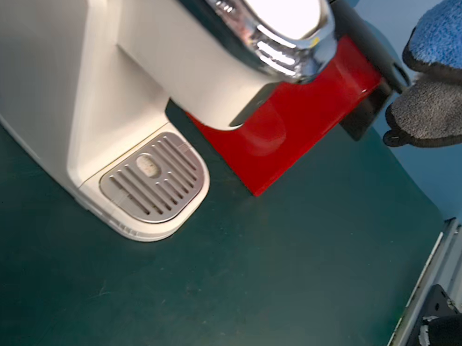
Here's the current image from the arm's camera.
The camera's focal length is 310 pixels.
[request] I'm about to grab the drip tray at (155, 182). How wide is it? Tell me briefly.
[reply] Around 89 mm across.
